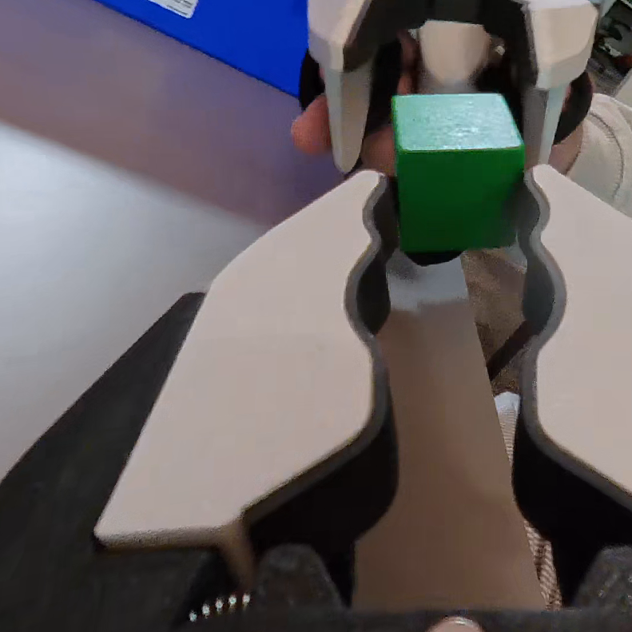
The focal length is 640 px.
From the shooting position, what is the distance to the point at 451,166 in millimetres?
119

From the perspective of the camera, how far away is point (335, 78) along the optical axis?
0.563 feet

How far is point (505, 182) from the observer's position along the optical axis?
12.0cm

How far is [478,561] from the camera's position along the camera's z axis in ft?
0.72

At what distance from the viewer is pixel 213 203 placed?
0.29 metres

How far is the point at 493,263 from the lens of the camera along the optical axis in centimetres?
53.5
